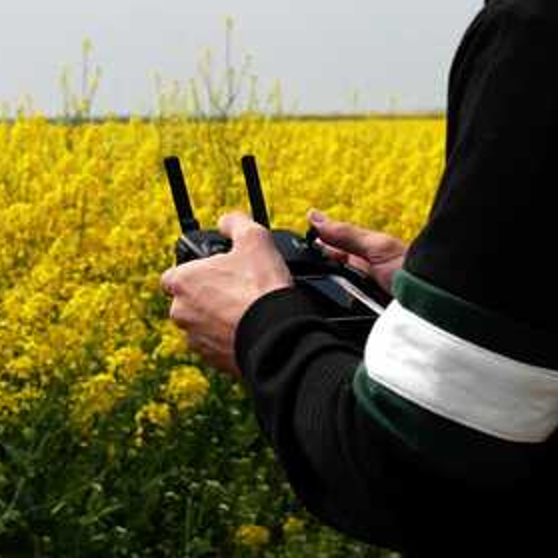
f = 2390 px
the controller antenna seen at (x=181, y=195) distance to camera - 6ft
